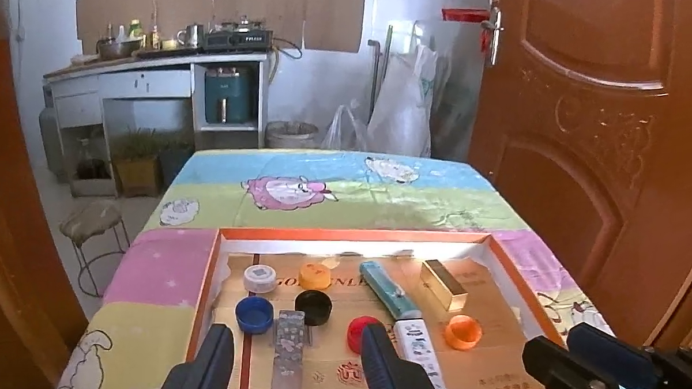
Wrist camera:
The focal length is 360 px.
distance from camera to the gold box (mm) ... 303
the blue cap seen at column 255, row 314 est. width (mm) ... 31
viewer distance to the white cap seen at column 259, row 278 (mm) ... 313
